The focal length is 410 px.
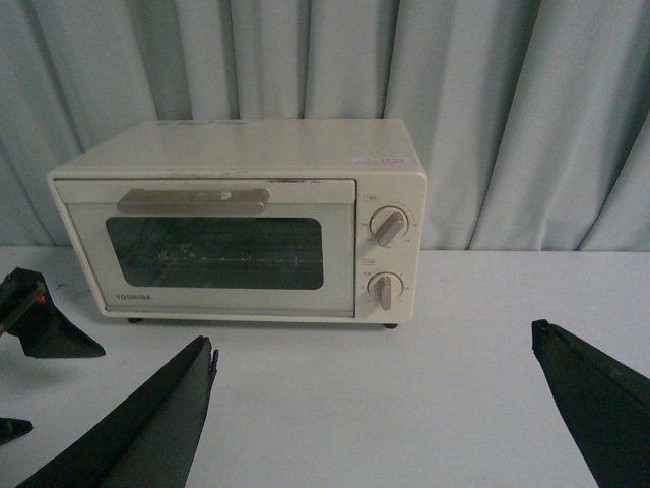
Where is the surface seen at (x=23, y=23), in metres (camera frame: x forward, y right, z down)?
(0.481, -0.361, -0.269)

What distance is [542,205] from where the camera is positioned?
575 millimetres

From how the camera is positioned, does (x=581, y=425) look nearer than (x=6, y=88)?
Yes

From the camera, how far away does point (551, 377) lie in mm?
96

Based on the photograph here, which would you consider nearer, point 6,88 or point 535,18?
point 535,18

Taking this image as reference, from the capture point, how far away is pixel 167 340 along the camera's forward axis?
472 mm

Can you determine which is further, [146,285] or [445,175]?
[445,175]

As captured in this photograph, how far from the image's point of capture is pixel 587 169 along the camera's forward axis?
1.797 ft

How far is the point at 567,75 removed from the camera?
0.470 metres

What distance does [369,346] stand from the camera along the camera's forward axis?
0.458 m

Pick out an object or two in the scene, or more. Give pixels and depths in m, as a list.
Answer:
- oven [245,214]: 0.359 m

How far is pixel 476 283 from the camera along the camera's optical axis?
1.836 ft

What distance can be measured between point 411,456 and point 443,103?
1.310 feet

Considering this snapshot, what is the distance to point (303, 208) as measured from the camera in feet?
1.248

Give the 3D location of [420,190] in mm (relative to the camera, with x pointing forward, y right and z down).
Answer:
(361, 85, -52)

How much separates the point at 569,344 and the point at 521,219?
0.562 metres

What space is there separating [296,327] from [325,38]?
0.345m

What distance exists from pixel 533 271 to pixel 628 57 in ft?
0.936
